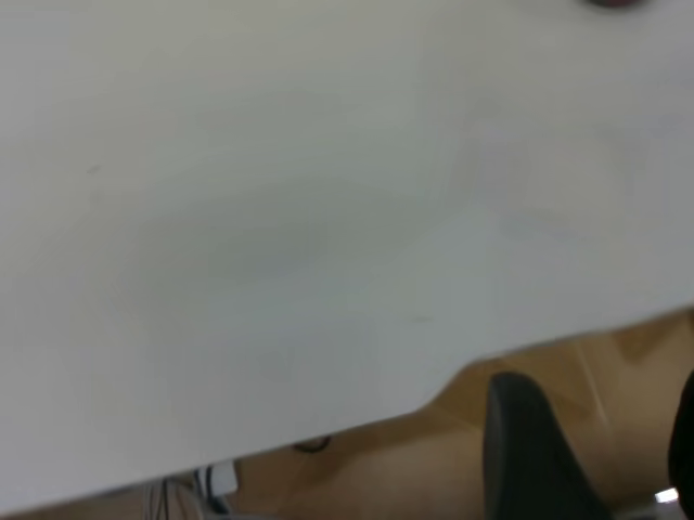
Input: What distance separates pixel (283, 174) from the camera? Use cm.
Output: 50.1
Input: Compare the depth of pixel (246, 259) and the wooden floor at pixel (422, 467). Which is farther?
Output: wooden floor at pixel (422, 467)
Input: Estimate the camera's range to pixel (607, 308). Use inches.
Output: 18.4
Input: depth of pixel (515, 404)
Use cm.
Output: 10.8
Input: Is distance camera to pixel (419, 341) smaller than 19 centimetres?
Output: no
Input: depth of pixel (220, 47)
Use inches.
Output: 21.1
